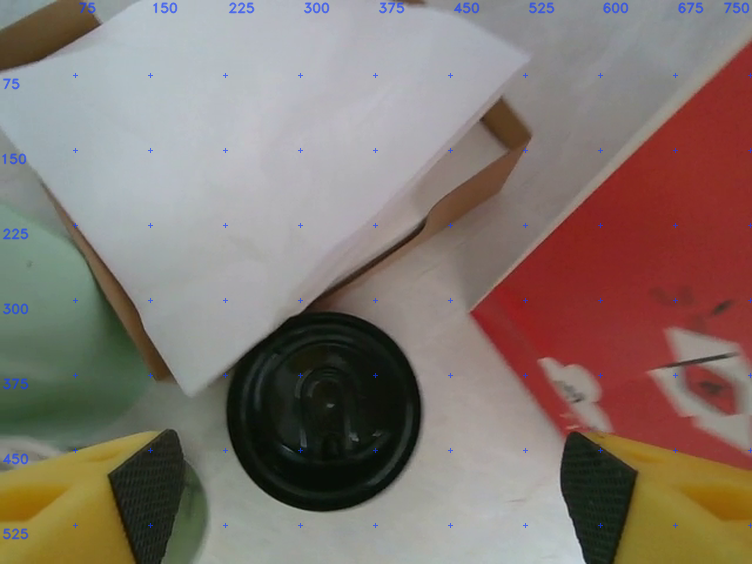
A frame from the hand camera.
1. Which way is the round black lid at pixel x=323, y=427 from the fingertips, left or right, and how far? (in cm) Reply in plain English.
2.3 centimetres left, more or less.
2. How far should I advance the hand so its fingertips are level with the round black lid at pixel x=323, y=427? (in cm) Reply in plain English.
The round black lid at pixel x=323, y=427: 10.3 centimetres.
